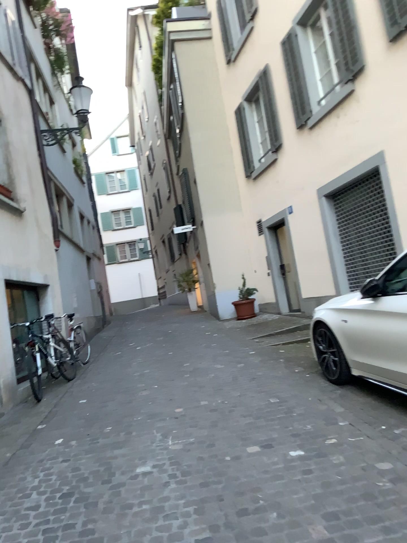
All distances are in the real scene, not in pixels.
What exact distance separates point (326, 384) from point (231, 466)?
1.87 metres

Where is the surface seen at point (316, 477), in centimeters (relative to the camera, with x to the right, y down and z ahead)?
(70, 130, 276)

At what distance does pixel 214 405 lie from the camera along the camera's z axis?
4.45m

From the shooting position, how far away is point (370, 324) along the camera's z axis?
11.9 feet

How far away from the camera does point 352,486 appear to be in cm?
261

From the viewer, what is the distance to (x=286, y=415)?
3.87 m

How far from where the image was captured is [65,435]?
414cm

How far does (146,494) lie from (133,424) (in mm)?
1392

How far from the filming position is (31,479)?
10.8ft

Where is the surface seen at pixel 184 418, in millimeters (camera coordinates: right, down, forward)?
(-169, 1419, 4188)

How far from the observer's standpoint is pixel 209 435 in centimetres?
368

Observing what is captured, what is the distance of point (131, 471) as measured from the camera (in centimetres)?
319

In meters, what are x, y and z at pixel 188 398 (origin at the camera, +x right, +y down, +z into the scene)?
(-0.15, 1.42, 4.78)

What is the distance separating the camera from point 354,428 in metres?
3.40
